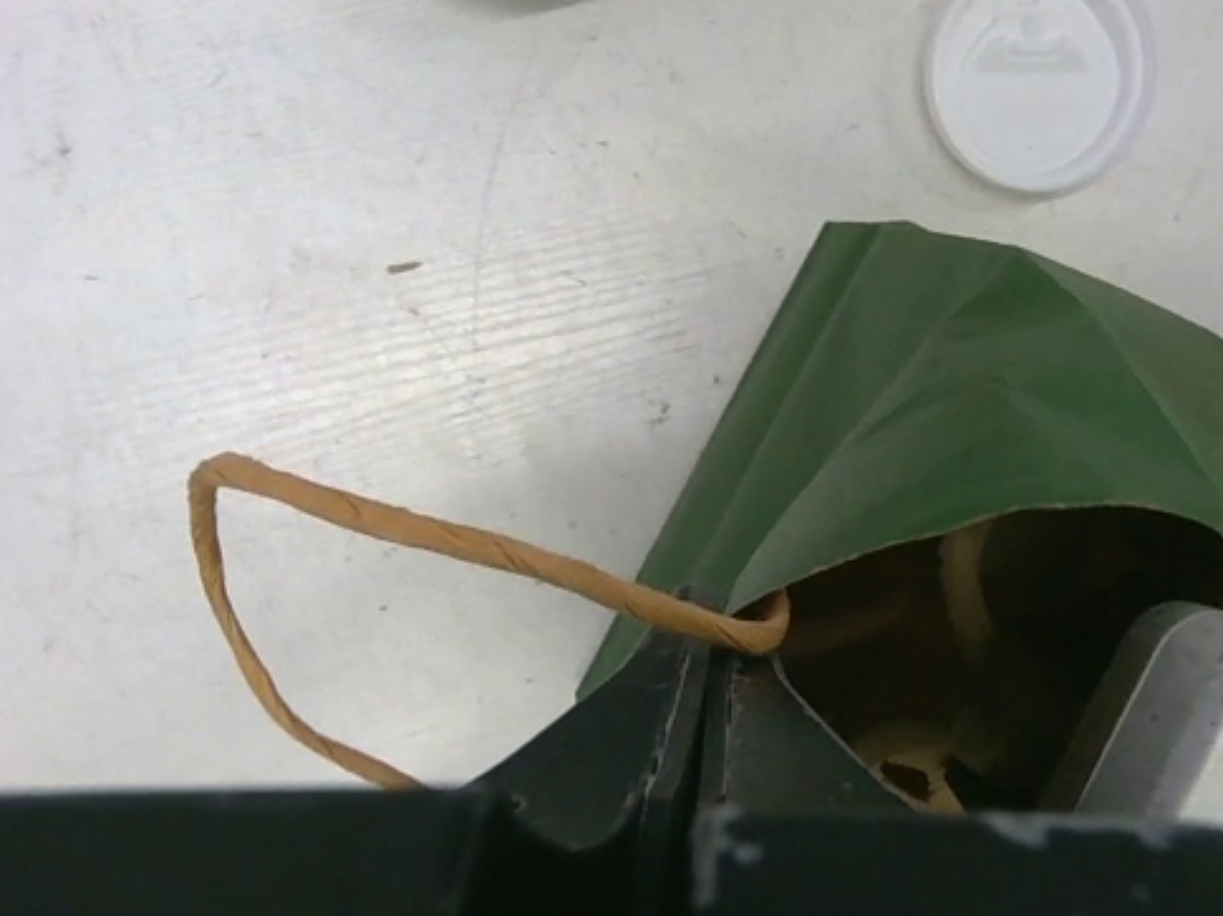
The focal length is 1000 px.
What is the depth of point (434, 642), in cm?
39.3
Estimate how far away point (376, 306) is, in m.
0.378
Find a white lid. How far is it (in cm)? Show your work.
Pixel: (1040, 59)
Opposite edges: (926, 68), (1153, 68)
Apparent span = 1153 - 926 = 227 px
Actual span ≈ 9.6 cm
Distance from the camera = focal length · actual span / apparent span = 1000 · 9.6 / 227 = 42.3 cm
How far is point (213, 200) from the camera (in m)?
0.365
